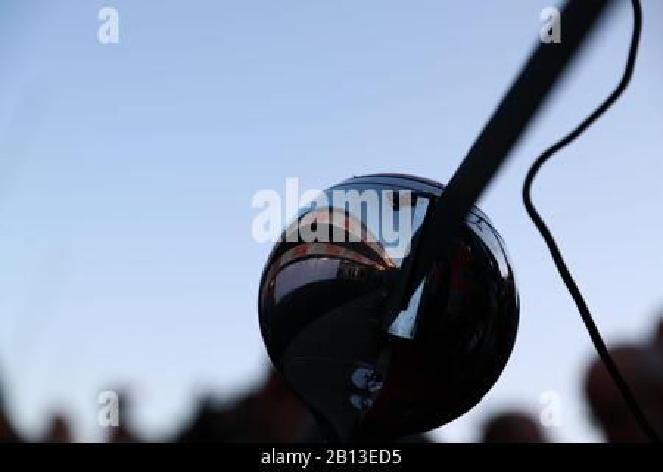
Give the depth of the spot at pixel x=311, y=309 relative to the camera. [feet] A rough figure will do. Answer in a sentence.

Along the camera's viewing axis, the spot at pixel x=311, y=309 is 4 feet out.

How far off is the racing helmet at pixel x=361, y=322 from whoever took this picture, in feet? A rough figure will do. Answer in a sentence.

The racing helmet at pixel x=361, y=322 lies at roughly 4 feet from the camera.

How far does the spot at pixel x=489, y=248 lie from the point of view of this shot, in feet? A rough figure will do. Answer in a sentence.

The z-distance from the camera to the spot at pixel x=489, y=248 is 4 feet.

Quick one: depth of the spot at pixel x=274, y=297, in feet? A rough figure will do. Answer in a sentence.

From the look of it, the spot at pixel x=274, y=297 is 4 feet from the camera.

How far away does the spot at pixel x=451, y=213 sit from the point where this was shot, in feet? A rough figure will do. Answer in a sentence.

From where the picture was taken, the spot at pixel x=451, y=213 is about 4 feet away.

